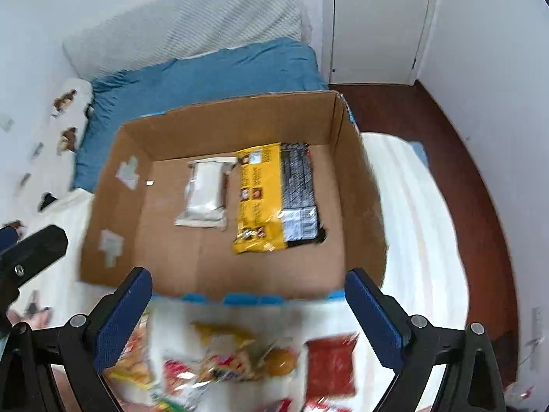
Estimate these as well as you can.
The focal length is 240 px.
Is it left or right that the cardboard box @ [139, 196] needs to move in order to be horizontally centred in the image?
right
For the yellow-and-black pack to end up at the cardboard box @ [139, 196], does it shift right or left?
left
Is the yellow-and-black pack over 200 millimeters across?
no
